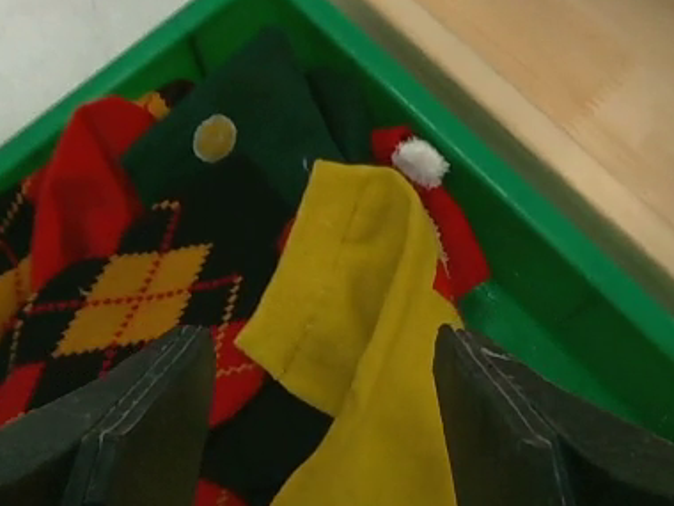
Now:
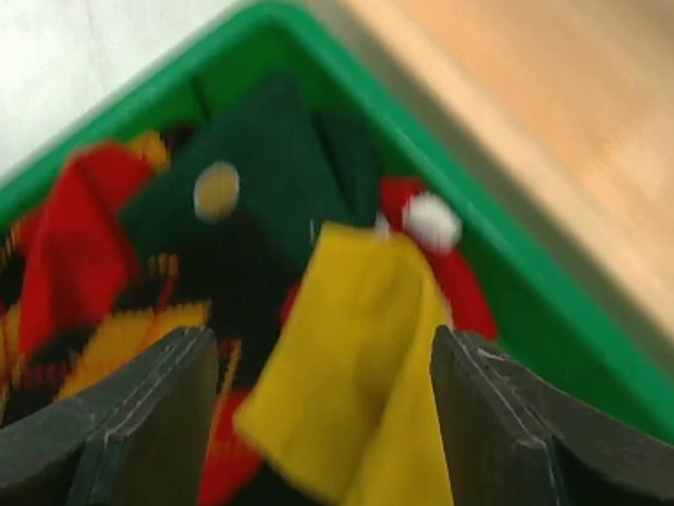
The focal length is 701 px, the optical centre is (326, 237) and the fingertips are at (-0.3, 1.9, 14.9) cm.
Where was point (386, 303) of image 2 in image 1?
[376, 230]
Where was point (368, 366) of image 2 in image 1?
[360, 287]
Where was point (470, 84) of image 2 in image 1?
[457, 44]
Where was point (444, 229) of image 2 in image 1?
[432, 166]
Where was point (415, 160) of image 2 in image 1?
[402, 107]
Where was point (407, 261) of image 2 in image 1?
[395, 189]
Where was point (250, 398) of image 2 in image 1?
[251, 322]
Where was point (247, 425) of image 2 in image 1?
[249, 347]
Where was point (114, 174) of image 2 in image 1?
[117, 122]
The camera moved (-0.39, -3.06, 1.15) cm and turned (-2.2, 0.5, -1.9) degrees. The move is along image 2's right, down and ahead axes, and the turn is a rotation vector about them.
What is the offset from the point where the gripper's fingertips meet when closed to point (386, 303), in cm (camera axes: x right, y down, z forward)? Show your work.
Same point in image 1: (376, 230)
Lens distortion: small
With the camera's turn undone = (376, 230) rotated by (2.2, -0.5, 1.9) degrees = (371, 205)
Parallax in y = 205 − 303 = -98 px
Pixels from centre = 205 − 237 = -32 px
Depth = (focal length × move down − pixels from centre × move ahead) ÷ parallax = (701 × (-3.06) − (-32) × 1.15) ÷ (-98) = (-2145.06 − (-36.8)) ÷ (-98) = -2108.26 ÷ (-98) = 21.5 cm
Right of the camera = (x − centre x) × depth ÷ focal length = (386 − 326) × 21.5 ÷ 701 = 1.8 cm
Down from the camera = (y − centre y) × depth ÷ focal length = (303 − 237) × 21.5 ÷ 701 = 2.0 cm
Offset = (right, down, depth) − fingertips = (1.8, 2.0, 21.5) − (-0.3, 1.9, 14.9) = (2.1, 0.1, 6.6) cm
Would closing now pinch that exact spot? no
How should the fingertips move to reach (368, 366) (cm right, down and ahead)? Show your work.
Same point in image 1: (360, 287)
Lens distortion: small
With the camera's turn undone = (360, 287) rotated by (2.2, -0.5, 1.9) degrees = (353, 261)
Parallax in y = 261 − 366 = -105 px
Pixels from centre = 261 − 237 = 24 px
Depth = (focal length × move down − pixels from centre × move ahead) ÷ parallax = (701 × (-3.06) − 24 × 1.15) ÷ (-105) = (-2145.06 − 27.6) ÷ (-105) = -2172.66 ÷ (-105) = 20.7 cm
Right of the camera = (x − centre x) × depth ÷ focal length = (368 − 326) × 20.7 ÷ 701 = 1.2 cm
Down from the camera = (y − centre y) × depth ÷ focal length = (366 − 237) × 20.7 ÷ 701 = 3.8 cm
Offset = (right, down, depth) − fingertips = (1.2, 3.8, 20.7) − (-0.3, 1.9, 14.9) = (1.5, 1.9, 5.8) cm
Would closing now pinch that exact spot? no
